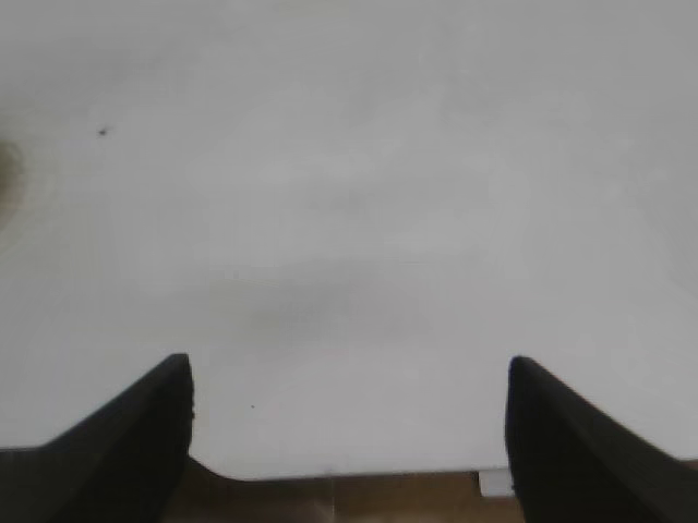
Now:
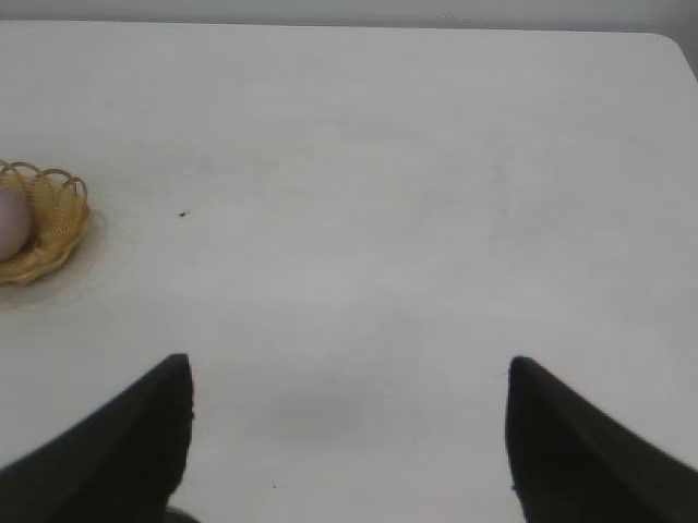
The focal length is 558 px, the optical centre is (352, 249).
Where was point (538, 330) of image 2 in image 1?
[497, 200]
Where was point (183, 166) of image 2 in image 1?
[90, 73]
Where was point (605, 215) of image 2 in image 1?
[560, 60]
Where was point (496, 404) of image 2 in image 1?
[461, 283]
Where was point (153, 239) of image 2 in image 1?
[75, 164]
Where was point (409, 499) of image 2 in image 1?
[386, 388]
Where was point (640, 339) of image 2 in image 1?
[601, 192]
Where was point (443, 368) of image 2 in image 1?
[405, 256]
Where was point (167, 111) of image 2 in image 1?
out of view
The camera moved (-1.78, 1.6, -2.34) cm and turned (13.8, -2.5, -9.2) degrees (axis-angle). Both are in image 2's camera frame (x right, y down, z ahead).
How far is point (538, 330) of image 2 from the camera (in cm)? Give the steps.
Match in image 1: (497, 200)
Lens distortion: small
Without the rotation = (497, 200) rotated by (-13.8, 2.5, 9.2) degrees = (521, 362)
Disparity in y = 362 - 330 = 32 px
Pixels from centre = 362 - 249 = 113 px
Depth = (focal length * move down - pixels from centre * move ahead) / disparity = (558 * 1.6 - 113 * (-2.34)) / 32 = (892.8 - (-264.42)) / 32 = 1157.22 / 32 = 36.2 cm
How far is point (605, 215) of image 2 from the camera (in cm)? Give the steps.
Match in image 1: (560, 60)
Lens distortion: small
Without the rotation = (560, 60) rotated by (-13.8, 2.5, 9.2) degrees = (595, 235)
Disparity in y = 235 - 215 = 20 px
Pixels from centre = 235 - 249 = -14 px
Depth = (focal length * move down - pixels from centre * move ahead) / disparity = (558 * 1.6 - (-14) * (-2.34)) / 20 = (892.8 - 32.76) / 20 = 860.04 / 20 = 43.0 cm
